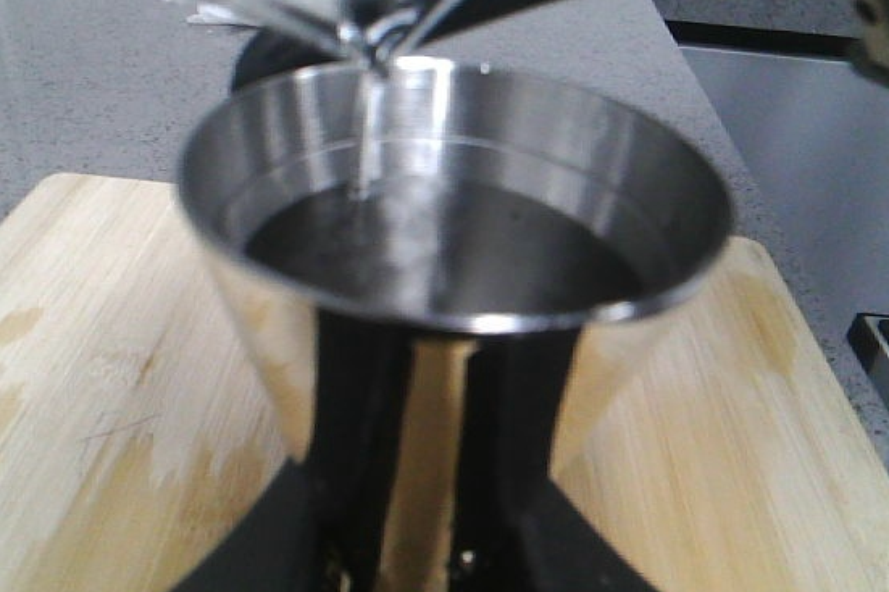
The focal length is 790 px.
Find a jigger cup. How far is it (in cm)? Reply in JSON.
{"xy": [428, 383], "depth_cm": 5.6}
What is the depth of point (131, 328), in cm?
23.9
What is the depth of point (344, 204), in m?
0.090
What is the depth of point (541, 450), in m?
0.069
